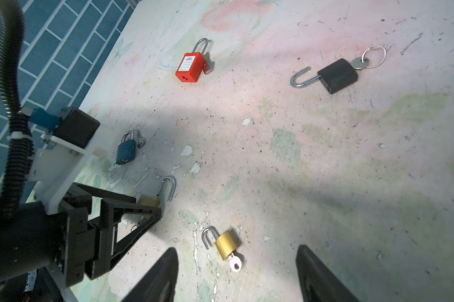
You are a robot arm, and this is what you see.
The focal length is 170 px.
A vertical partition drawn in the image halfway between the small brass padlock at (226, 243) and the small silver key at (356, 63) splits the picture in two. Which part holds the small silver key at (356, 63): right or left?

right

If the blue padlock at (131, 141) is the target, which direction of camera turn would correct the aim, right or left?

left

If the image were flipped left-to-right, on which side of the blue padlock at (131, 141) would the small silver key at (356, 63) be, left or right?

left

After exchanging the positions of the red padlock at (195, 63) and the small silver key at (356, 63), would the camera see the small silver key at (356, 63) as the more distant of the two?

yes

